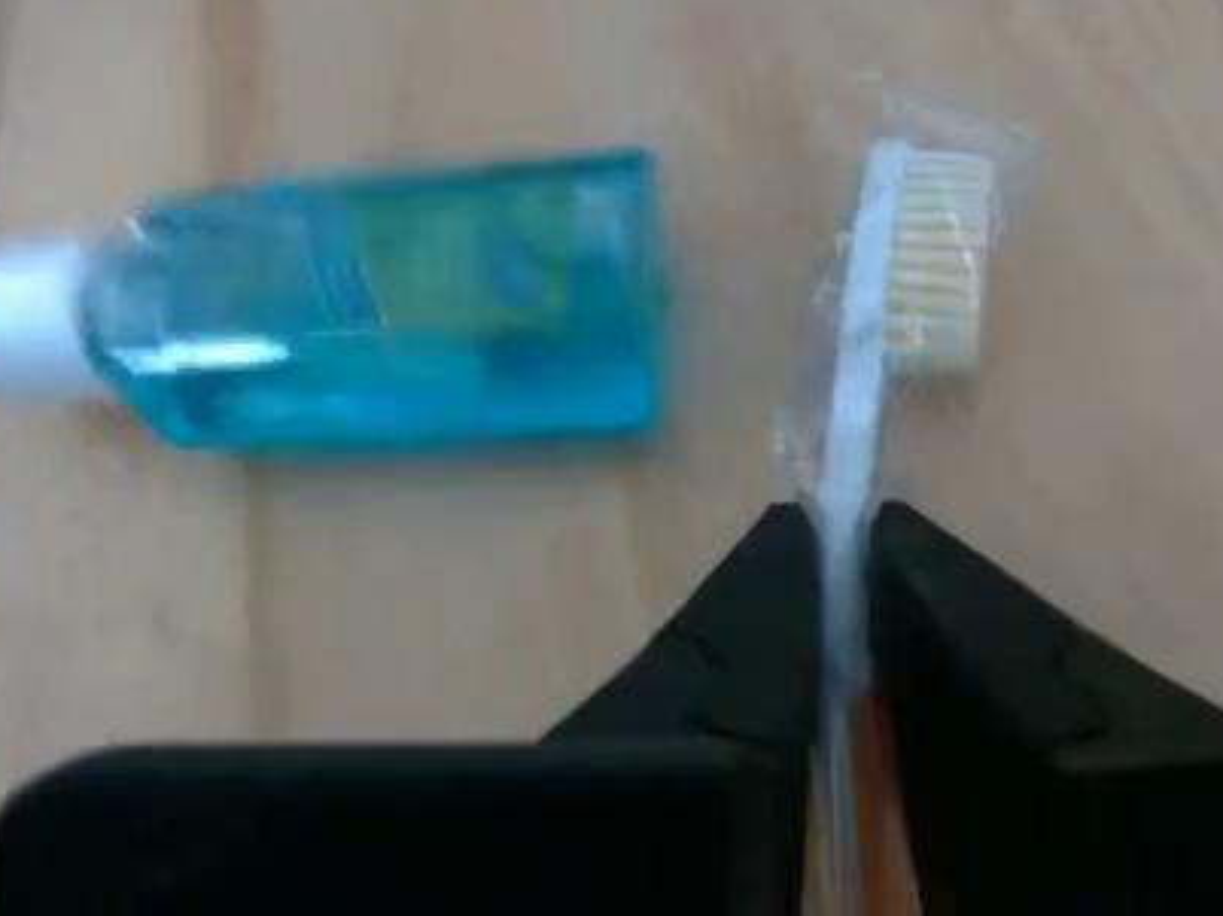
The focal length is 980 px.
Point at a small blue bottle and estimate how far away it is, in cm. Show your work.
Pixel: (342, 299)
Edge pixels: (292, 182), (316, 449)
Size in the image = sqrt((316 - 292)**2 + (449 - 182)**2) = 268 px
Real size ~ 3.0 cm
Depth = focal length * real size / size in the image = 980 * 3.0 / 268 = 11.0 cm
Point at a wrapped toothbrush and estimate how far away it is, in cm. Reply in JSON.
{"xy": [895, 278], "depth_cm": 10.9}
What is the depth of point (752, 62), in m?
0.126
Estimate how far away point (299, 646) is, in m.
0.107
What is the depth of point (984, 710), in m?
0.066
